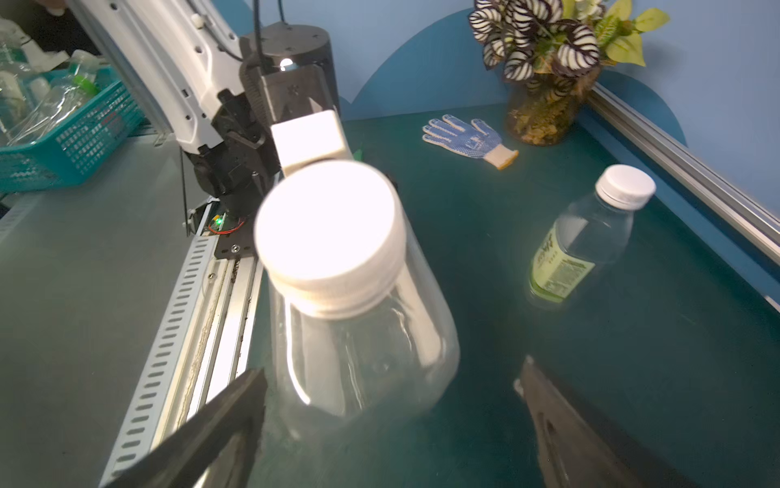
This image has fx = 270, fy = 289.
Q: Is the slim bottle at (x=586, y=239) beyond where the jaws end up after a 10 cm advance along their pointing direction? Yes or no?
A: yes
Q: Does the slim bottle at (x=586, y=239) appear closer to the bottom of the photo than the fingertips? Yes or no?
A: No.
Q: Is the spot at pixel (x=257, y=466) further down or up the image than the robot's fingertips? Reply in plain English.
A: The spot at pixel (x=257, y=466) is further down in the image.
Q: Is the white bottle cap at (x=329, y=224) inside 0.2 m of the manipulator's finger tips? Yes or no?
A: yes
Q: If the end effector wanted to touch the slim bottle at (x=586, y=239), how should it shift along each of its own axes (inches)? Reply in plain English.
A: Measured from the fingertips in gripper coordinates, the slim bottle at (x=586, y=239) lies 7.8 in to the right, 1.9 in down and 7.5 in forward.
